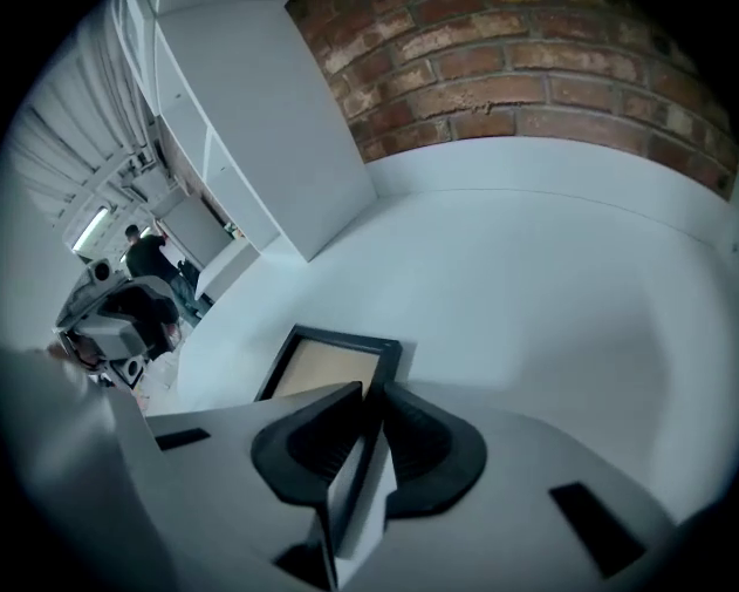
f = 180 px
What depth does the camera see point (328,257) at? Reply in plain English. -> Somewhere near 278 mm.
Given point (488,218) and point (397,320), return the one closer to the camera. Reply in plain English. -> Point (397,320) is closest.
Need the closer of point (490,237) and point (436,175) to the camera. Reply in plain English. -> Point (490,237), it seems.
